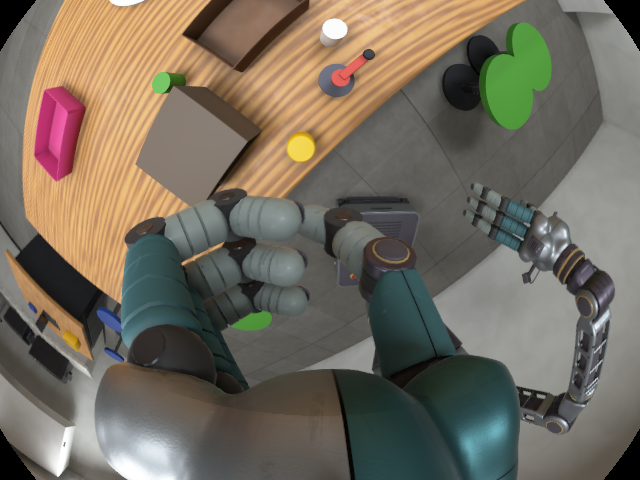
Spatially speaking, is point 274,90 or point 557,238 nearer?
point 557,238

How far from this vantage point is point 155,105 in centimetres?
46.1

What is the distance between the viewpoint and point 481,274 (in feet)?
6.500

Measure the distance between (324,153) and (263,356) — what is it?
10.067 feet

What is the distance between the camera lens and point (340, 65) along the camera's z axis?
458 mm

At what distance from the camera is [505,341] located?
140.2 cm

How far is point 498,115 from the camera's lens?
0.751m

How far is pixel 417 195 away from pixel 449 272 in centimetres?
108.0

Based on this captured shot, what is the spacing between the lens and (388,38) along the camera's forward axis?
0.415 meters

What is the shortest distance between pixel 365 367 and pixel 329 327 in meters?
0.727

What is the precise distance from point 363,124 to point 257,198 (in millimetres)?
1355

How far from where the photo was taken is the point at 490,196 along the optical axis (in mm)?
394

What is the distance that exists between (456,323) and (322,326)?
149.2cm

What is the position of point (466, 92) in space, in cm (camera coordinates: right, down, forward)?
(95.9, -96.6, 101.8)

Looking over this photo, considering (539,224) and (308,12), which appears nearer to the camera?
(539,224)

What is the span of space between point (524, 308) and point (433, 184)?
1502 millimetres

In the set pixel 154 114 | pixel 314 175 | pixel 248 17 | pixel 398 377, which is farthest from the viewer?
pixel 314 175

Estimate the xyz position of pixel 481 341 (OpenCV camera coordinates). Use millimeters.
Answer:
(1546, 972, 1598)

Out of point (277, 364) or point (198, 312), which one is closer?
point (198, 312)

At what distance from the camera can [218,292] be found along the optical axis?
13.7 centimetres

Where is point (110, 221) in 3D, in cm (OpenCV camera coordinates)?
(-89.8, -7.9, 65.9)

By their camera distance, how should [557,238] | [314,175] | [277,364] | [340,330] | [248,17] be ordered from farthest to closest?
1. [277,364]
2. [340,330]
3. [314,175]
4. [248,17]
5. [557,238]

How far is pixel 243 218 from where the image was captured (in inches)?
4.70
